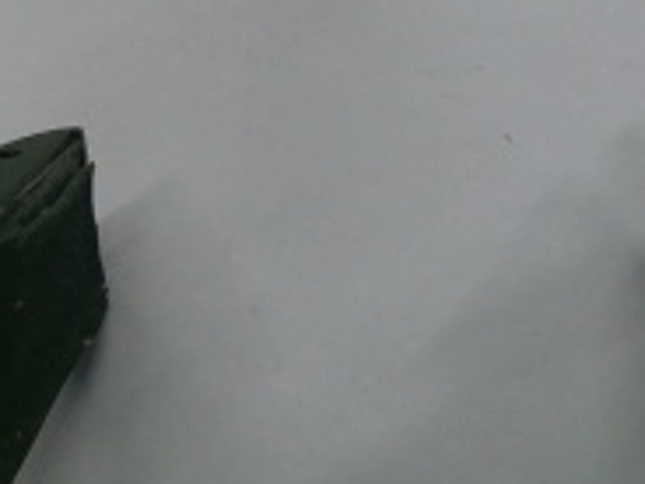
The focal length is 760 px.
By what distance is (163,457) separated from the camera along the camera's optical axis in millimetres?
96

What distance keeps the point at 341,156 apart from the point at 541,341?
0.038 metres

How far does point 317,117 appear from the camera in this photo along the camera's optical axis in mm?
114

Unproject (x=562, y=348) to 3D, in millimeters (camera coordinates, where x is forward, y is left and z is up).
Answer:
(101, -32, -14)

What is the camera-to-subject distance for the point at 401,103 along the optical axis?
0.377 ft

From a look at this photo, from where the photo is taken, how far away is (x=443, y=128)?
0.371 ft

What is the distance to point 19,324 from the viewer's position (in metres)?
0.074

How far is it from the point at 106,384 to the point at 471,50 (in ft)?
0.239

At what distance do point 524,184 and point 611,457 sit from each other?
3.8 cm

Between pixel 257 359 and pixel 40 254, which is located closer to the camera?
pixel 40 254

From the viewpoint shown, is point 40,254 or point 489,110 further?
point 489,110

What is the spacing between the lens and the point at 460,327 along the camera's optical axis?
10.2 centimetres

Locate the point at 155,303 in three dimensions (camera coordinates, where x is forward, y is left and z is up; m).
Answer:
(0.104, 0.022, -0.008)

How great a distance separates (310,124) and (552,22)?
0.044 metres

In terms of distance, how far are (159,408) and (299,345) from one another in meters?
0.019

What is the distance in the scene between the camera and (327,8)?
12.1 centimetres

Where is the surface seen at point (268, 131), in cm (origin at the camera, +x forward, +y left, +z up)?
(11.3, 0.8, 1.7)

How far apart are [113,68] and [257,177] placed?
1.17 inches

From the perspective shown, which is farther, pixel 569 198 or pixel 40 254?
pixel 569 198

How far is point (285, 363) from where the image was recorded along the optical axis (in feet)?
0.330

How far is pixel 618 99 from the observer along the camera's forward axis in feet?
0.378
